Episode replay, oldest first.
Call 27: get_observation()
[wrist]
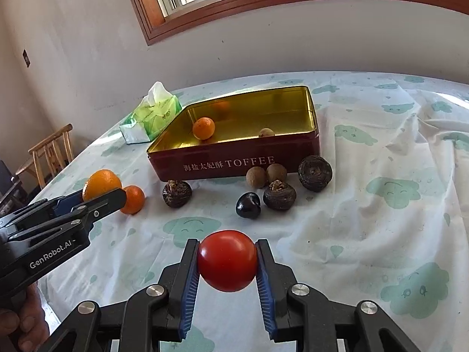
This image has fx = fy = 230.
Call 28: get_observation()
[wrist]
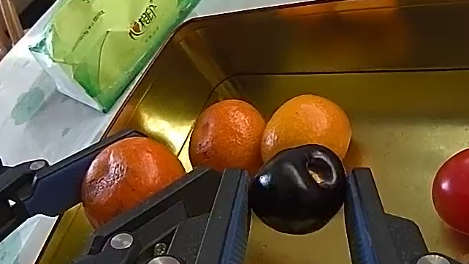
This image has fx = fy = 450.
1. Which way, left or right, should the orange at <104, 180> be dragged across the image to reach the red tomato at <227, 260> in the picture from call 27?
right
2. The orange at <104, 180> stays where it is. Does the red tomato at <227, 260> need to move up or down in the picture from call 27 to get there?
up
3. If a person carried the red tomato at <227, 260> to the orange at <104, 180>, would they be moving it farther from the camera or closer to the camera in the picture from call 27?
farther
